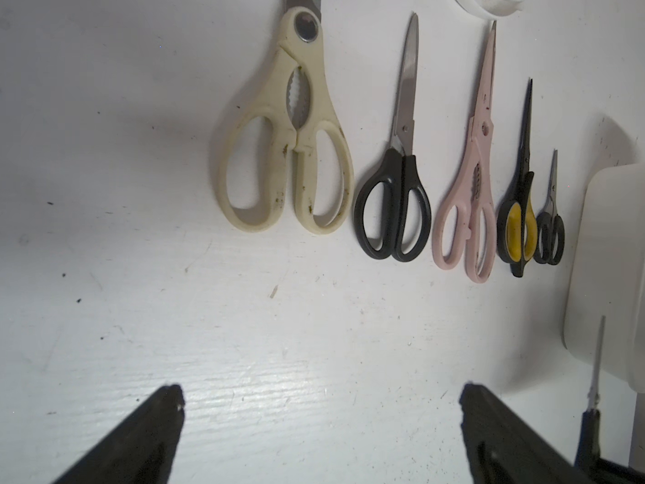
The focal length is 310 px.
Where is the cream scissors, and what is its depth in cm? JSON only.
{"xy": [299, 45], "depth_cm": 17.4}
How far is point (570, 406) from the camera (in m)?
0.39
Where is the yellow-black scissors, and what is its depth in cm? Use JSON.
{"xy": [515, 218], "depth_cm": 29.2}
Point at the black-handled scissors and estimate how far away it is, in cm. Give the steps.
Position in the image: (552, 230)
Edge pixels: (548, 263), (556, 150)
Apparent span = sqrt((556 - 548)**2 + (263 - 150)**2) = 113 px
Actual span ~ 11.7 cm
Depth = focal length * actual span / apparent span = 310 * 11.7 / 113 = 32.1 cm
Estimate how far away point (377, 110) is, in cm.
21.7
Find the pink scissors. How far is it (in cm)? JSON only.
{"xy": [470, 199], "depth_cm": 26.0}
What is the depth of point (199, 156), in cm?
16.2
